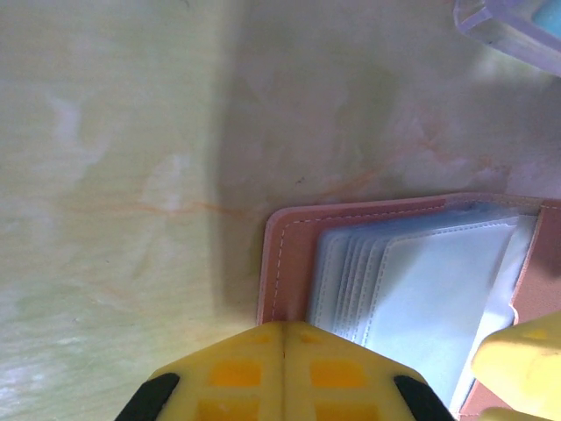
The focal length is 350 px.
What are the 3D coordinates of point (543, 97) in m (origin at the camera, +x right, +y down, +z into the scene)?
(0.090, -0.038, 0.116)

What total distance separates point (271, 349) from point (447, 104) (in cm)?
8.0

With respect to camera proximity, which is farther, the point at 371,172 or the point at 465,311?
the point at 465,311

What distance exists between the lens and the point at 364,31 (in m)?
0.076

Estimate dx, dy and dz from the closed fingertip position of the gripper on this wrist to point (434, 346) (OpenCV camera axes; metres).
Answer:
(0.049, 0.015, 0.017)

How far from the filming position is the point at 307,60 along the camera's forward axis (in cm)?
7.2

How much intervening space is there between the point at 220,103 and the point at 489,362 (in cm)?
10.5

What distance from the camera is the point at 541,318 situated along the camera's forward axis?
10.5cm

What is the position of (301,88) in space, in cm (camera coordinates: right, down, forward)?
(0.5, -2.6, 7.4)

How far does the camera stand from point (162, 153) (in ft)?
0.214

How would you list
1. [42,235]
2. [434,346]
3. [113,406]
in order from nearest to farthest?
1. [42,235]
2. [113,406]
3. [434,346]

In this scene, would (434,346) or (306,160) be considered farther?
(434,346)

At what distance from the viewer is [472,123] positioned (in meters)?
0.104

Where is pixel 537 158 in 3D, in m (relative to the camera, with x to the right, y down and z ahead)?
(0.097, -0.020, 0.128)

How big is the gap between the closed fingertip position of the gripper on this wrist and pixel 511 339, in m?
0.066

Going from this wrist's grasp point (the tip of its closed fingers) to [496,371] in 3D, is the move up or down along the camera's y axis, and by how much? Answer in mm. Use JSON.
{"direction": "down", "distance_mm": 18}

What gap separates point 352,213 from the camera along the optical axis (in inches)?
3.55

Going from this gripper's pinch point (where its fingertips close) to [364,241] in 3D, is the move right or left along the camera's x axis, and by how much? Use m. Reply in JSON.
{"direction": "right", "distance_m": 0.019}

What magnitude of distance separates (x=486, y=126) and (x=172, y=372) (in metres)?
0.111

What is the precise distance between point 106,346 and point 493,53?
12.5 cm

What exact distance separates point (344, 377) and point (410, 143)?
63 millimetres

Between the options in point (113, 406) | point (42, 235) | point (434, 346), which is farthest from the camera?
point (434, 346)

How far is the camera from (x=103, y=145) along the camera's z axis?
6.0 centimetres

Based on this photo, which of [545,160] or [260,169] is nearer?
[260,169]

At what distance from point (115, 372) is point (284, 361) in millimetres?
40

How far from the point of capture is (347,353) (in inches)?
2.83

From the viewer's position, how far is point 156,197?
6.8 cm
